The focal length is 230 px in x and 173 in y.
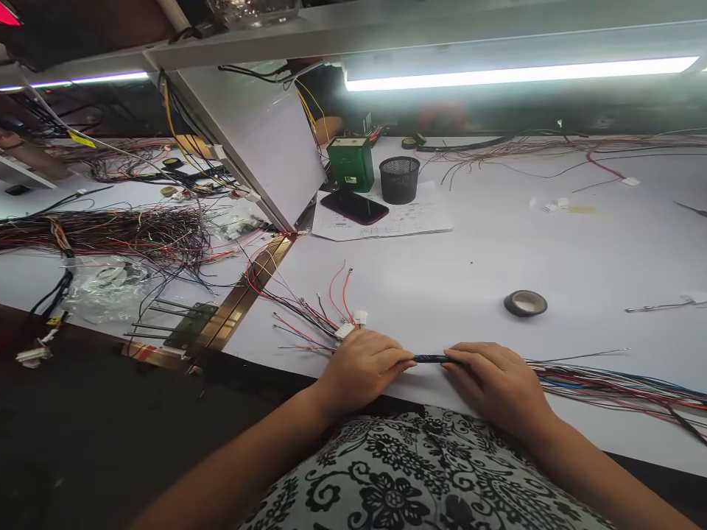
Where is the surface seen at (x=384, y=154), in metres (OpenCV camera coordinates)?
(0.091, -0.434, 0.680)

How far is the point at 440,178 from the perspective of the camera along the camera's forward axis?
0.58 m

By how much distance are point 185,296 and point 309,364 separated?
306 mm

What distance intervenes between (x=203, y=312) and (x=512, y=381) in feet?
1.60

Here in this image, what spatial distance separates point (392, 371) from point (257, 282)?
12.62 inches

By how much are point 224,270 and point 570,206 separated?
73.9cm

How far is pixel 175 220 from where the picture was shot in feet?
1.89

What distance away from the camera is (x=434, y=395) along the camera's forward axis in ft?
1.00

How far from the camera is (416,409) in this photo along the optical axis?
288 mm

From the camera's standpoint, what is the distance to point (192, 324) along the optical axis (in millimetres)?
432

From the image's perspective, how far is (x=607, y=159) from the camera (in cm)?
52.4

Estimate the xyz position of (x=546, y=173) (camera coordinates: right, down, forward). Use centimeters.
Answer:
(45.4, -28.9, 52.8)

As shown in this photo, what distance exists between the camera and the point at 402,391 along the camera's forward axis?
12.64 inches

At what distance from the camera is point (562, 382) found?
0.943ft

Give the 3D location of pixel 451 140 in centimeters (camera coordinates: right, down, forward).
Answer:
(28.1, -47.8, 65.2)

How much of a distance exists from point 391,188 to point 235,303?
46.2 cm

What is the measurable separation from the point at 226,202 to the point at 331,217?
30.1 cm

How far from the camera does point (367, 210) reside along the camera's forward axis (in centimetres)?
66.1
